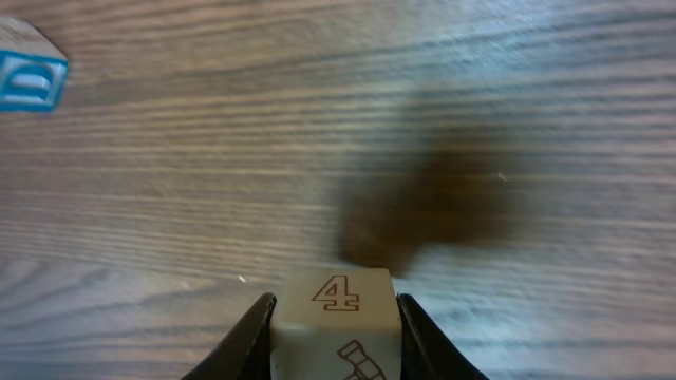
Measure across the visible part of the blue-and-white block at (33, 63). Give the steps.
True size ≈ 3.8 cm
Edge pixels: (33, 27), (33, 111)
Apparent size = 111 - 27 = 84 px
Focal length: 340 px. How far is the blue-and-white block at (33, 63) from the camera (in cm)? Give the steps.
Depth = focal length * true size / apparent size = 340 * 3.8 / 84 = 15.4 cm
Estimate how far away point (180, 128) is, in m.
0.147
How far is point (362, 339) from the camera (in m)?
0.076
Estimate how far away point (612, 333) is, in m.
0.109
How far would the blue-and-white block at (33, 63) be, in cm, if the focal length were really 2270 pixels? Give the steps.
Depth = focal length * true size / apparent size = 2270 * 3.8 / 84 = 102.7 cm
